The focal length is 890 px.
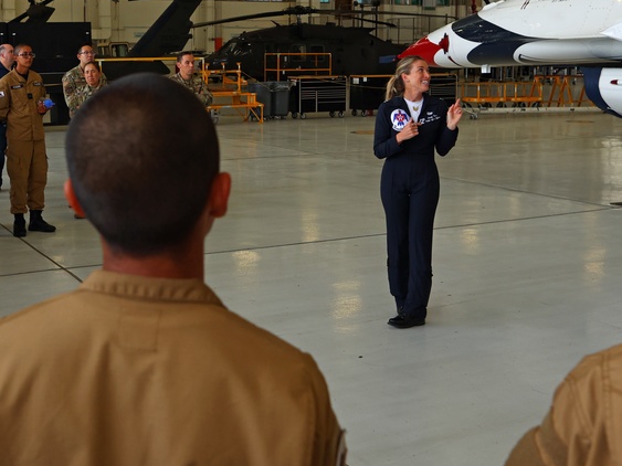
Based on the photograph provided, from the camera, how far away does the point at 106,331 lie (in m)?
1.19

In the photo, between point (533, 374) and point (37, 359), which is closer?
point (37, 359)

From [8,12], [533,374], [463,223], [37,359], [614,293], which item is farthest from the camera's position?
[8,12]

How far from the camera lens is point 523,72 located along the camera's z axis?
96.6 ft

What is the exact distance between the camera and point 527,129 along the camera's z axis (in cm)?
1887

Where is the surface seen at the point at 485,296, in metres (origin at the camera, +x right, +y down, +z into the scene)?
(1.14, 0.42, 6.01)

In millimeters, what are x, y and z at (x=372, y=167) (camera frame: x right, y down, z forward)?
(860, -926, 12656)

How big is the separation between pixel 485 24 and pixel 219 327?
32.6ft

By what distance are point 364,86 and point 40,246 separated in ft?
57.5

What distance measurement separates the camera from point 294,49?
23.2 metres

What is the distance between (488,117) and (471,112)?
0.58 m

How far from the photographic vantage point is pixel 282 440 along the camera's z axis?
1.20 metres

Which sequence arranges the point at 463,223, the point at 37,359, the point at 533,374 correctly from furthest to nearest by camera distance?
1. the point at 463,223
2. the point at 533,374
3. the point at 37,359

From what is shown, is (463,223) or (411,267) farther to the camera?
(463,223)

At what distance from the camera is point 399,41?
110 ft

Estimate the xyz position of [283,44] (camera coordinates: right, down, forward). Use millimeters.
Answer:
(-720, -4886, 23032)

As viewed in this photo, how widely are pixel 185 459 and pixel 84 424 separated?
5.8 inches

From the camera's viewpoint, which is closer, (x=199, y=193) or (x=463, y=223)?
(x=199, y=193)

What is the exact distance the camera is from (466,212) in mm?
9112

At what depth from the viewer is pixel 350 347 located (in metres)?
4.92

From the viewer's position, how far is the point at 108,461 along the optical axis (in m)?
1.22

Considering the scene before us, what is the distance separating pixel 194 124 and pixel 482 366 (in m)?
3.64

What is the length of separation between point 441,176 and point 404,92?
6632mm
